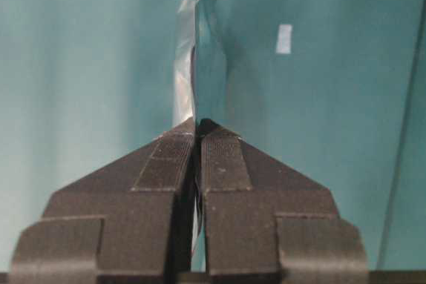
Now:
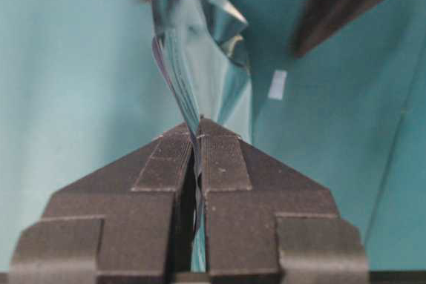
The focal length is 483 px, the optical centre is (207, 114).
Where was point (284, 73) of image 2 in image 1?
[289, 26]
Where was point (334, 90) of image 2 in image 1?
[341, 39]
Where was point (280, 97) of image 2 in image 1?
[288, 51]
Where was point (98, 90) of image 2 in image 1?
[112, 61]
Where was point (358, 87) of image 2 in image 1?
[366, 34]
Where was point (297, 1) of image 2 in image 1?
out of view
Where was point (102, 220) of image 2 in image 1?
on the gripper
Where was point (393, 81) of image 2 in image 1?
[402, 24]
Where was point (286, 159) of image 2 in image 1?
[301, 113]
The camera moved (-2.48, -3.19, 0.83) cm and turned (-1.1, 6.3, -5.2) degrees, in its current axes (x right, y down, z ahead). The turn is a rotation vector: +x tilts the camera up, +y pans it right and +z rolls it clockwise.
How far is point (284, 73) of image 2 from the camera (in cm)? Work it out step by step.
Match in image 1: (289, 26)
Lens distortion: small
Without the rotation = (289, 26) rotated by (1.1, -6.3, 5.2) degrees = (243, 23)
Shift in y = 23 - 73 = -50 px
Pixels from centre = 23 - 114 = -91 px
Depth = (focal length · move down - pixels from centre · move ahead) / shift = (483 · (-3.19) - (-91) · 0.83) / (-50) = (-1540.77 - (-75.53)) / (-50) = -1465.24 / (-50) = 29.3 cm
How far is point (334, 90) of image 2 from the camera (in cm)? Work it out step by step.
Match in image 1: (341, 39)
Lens distortion: small
Without the rotation = (341, 39) rotated by (1.1, -6.3, 5.2) degrees = (292, 41)
Shift in y = 41 - 90 = -49 px
Pixels from centre = 41 - 114 = -73 px
Depth = (focal length · move down - pixels from centre · move ahead) / shift = (483 · (-3.19) - (-73) · 0.83) / (-49) = (-1540.77 - (-60.59)) / (-49) = -1480.18 / (-49) = 30.2 cm
